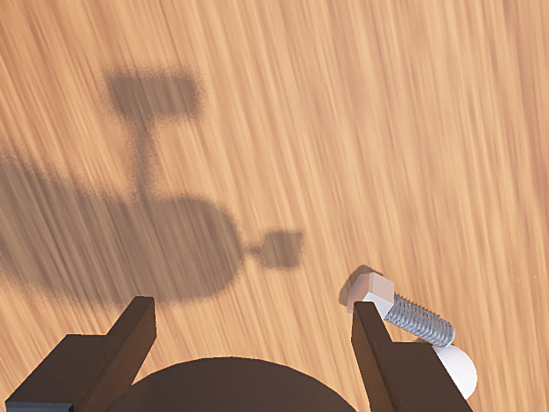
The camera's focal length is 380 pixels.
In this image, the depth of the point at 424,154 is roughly 10in.
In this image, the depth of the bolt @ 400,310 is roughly 11in.
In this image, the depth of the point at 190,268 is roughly 11in.
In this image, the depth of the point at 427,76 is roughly 10in.
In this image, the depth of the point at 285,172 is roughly 10in.
